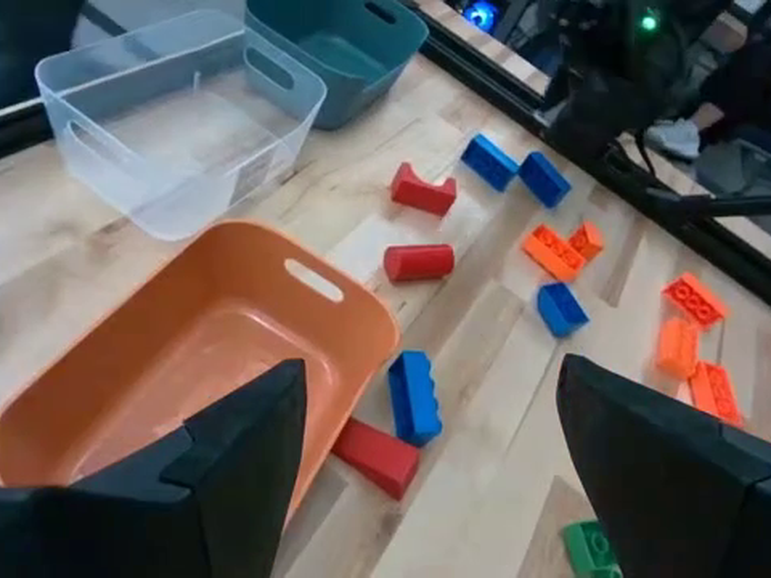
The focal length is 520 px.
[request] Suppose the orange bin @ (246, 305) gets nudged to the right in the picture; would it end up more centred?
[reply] yes
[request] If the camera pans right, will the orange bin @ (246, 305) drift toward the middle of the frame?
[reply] no
